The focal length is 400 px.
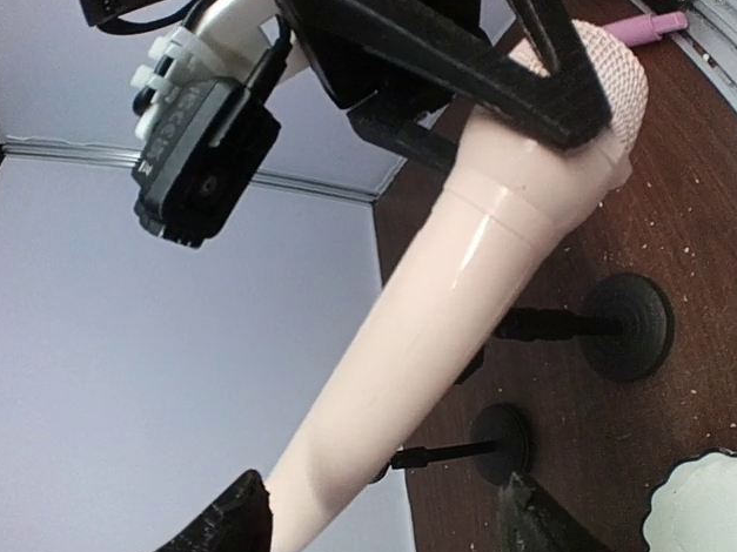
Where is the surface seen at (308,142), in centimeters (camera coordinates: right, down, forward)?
(-13.4, -29.7, 84.2)

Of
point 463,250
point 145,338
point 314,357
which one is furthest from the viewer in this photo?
point 314,357

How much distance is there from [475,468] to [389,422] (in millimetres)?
491

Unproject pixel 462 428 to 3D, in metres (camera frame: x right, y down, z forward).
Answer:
(0.142, 0.230, 0.556)

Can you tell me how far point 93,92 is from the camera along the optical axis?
61.7 cm

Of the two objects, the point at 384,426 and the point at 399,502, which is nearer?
the point at 384,426

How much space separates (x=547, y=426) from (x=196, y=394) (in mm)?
568

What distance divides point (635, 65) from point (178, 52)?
132 mm

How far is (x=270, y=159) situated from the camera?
2.868 ft

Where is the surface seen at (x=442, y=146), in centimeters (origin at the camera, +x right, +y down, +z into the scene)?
(2.6, -4.6, 13.4)

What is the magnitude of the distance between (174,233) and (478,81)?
0.098 meters

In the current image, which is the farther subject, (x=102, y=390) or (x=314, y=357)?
(x=314, y=357)

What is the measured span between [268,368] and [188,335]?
164 millimetres

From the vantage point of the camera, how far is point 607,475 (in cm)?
32.4

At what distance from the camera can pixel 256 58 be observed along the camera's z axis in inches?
4.65

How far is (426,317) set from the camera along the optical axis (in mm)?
102

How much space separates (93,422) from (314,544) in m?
0.443

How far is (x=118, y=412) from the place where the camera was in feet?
1.857

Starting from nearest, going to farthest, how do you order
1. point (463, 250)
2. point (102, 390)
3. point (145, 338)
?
1. point (463, 250)
2. point (102, 390)
3. point (145, 338)

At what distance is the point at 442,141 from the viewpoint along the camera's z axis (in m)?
0.135

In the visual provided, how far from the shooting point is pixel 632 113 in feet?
0.262

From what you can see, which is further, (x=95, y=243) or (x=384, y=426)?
(x=95, y=243)

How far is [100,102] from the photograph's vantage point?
64.4 centimetres
